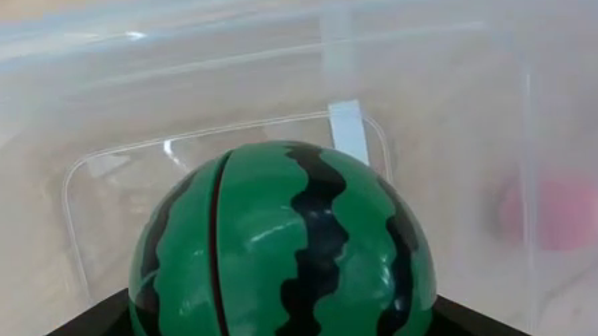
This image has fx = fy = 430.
Operator: Distance of the green striped ball at (x=282, y=296) from the lens?
Robot: 7.4 centimetres
Operator: In the robot's wrist image, does the tool tip move up or down to aim at the green striped ball at (x=282, y=296)?
Robot: up
